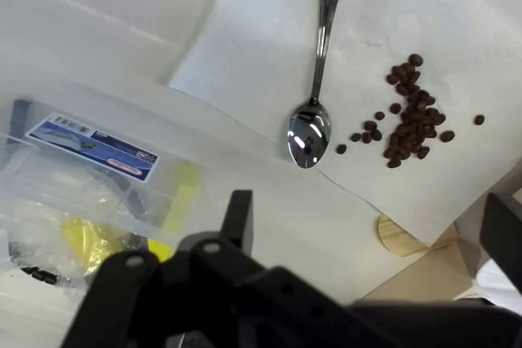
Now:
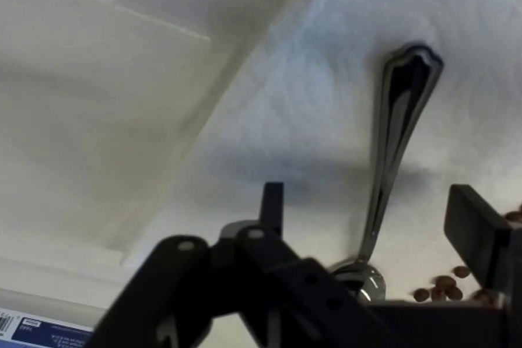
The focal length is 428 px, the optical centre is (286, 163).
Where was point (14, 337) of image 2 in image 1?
[92, 137]
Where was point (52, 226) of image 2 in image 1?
[127, 60]
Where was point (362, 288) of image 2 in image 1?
[313, 121]
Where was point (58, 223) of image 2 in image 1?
[131, 57]
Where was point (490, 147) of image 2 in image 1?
[383, 9]
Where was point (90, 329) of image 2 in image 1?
[137, 146]
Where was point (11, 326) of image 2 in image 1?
[90, 132]
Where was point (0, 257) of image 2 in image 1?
[88, 87]
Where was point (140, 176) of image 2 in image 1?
[186, 21]
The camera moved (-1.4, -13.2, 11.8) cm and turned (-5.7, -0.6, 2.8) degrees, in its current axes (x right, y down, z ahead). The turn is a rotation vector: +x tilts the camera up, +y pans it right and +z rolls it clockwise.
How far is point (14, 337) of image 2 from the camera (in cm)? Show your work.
Match in image 1: (92, 137)
Lens distortion: small
Without the rotation = (92, 137) rotated by (5.7, 0.6, -2.8) degrees = (93, 104)
Shift in y = 104 − 337 = -233 px
Pixels from centre = 104 − 163 = -59 px
Depth = (focal length × move down − pixels from centre × move ahead) / shift = (428 × (-13.2) − (-59) × 11.8) / (-233) = (-5649.6 − (-696.2)) / (-233) = -4953.4 / (-233) = 21.3 cm
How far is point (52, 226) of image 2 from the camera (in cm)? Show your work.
Match in image 1: (127, 60)
Lens distortion: small
Without the rotation = (127, 60) rotated by (5.7, 0.6, -2.8) degrees = (122, 22)
Shift in y = 22 − 226 = -204 px
Pixels from centre = 22 − 163 = -141 px
Depth = (focal length × move down − pixels from centre × move ahead) / shift = (428 × (-13.2) − (-141) × 11.8) / (-204) = (-5649.6 − (-1663.8)) / (-204) = -3985.8 / (-204) = 19.5 cm
